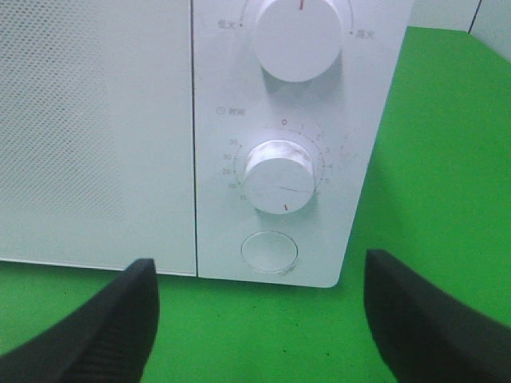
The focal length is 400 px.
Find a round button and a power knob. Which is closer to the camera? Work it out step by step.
Round button: at (271, 251), depth ≈ 24.8 cm
Power knob: at (300, 36), depth ≈ 16.1 cm
Comparison: 16.1 < 24.8
Closer to the camera: power knob
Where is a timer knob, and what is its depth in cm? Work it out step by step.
Pixel: (279, 183)
Edge pixels: (279, 140), (279, 214)
Size in pixels = 214 - 140 = 74 px
Actual size ≈ 3.9 cm
Depth = focal length * actual size / size in pixels = 400 * 3.9 / 74 = 21.1 cm
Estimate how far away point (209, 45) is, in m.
0.181
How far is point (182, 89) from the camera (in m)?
0.193
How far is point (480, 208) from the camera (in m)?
0.374
